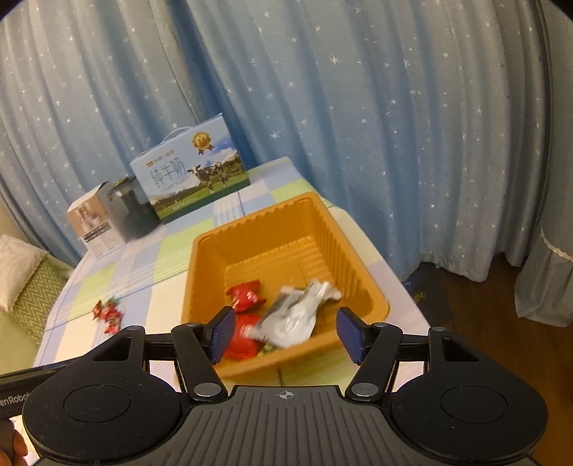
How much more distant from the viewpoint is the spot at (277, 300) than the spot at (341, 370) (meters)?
roughly 0.077 m
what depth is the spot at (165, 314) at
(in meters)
roughly 0.409 m
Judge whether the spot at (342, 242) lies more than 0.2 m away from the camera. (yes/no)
yes
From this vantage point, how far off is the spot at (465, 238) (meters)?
roughly 0.970 m
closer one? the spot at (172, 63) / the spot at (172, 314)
the spot at (172, 314)
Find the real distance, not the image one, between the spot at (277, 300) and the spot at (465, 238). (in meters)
roughly 1.017 m
